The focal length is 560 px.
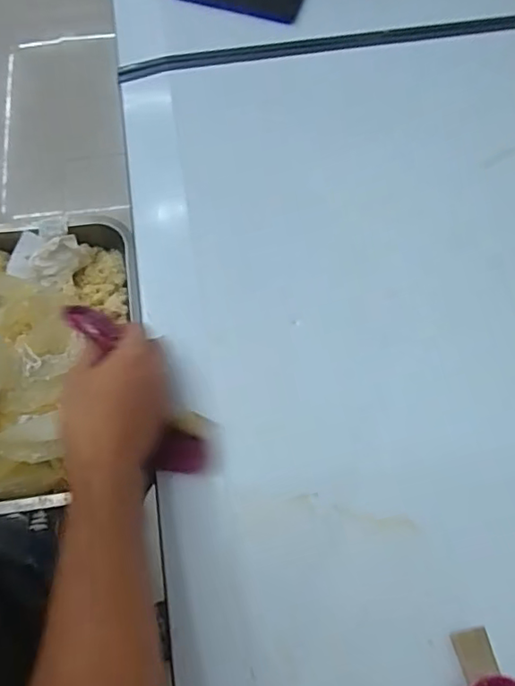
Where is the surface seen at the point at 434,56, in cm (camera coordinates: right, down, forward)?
(20.9, -33.8, 65.0)

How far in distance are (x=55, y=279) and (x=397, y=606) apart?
0.463 metres

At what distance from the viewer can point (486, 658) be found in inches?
16.82

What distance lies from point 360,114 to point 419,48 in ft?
0.369

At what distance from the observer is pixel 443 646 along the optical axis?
434 millimetres

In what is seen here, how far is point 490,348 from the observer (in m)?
0.536

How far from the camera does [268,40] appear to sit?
67.4cm

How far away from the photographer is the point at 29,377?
55.1cm

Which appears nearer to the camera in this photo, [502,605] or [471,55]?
[502,605]

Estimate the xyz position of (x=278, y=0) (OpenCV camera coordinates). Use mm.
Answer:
(27, -463, 733)

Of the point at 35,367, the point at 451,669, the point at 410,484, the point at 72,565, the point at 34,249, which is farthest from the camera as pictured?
the point at 34,249

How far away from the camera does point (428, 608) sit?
1.465 feet

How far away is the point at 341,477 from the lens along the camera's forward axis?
0.496 metres

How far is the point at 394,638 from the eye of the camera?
0.442 metres

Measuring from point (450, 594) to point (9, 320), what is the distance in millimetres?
497

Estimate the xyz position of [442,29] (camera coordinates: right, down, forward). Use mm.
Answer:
(229, -390, 681)

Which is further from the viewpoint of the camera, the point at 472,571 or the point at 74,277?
the point at 74,277

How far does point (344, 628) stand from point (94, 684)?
21.6 centimetres

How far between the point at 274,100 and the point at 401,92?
0.486ft

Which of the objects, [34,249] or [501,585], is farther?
[34,249]

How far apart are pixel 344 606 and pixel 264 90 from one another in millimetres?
552

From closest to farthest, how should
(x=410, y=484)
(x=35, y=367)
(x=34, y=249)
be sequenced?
(x=410, y=484) → (x=35, y=367) → (x=34, y=249)

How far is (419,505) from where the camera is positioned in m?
0.479
